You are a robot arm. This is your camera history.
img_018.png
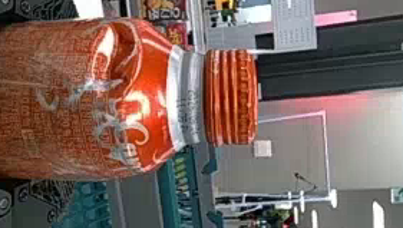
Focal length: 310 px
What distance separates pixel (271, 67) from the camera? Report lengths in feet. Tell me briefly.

4.8 ft from the camera.

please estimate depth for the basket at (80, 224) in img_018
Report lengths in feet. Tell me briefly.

1.0 ft.

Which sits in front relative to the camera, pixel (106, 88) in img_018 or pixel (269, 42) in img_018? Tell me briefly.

Pixel (106, 88) in img_018 is in front.

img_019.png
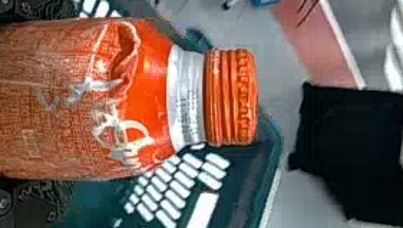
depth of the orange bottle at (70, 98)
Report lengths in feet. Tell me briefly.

The camera is 0.4 ft from the orange bottle at (70, 98).

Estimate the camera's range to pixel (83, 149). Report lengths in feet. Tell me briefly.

Approximately 0.4 ft.

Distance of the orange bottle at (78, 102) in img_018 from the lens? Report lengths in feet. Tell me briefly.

Depth: 0.4 ft.

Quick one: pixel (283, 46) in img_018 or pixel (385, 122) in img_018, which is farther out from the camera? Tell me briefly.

Pixel (385, 122) in img_018 is the farther one.

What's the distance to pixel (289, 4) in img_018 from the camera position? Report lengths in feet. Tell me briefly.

Close to 4.7 ft.

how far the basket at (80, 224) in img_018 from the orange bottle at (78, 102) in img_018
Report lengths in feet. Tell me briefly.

Just about 0.8 ft.

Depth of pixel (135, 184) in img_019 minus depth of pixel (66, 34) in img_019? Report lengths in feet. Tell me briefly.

It's 1.1 ft deeper.

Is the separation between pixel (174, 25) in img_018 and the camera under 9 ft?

Yes.

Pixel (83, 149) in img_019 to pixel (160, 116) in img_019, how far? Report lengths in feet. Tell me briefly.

Looks like 0.1 ft.

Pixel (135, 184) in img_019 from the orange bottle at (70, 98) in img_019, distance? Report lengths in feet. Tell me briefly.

It's about 1.2 ft.

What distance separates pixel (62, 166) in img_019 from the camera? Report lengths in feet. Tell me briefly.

It's 0.4 ft away.

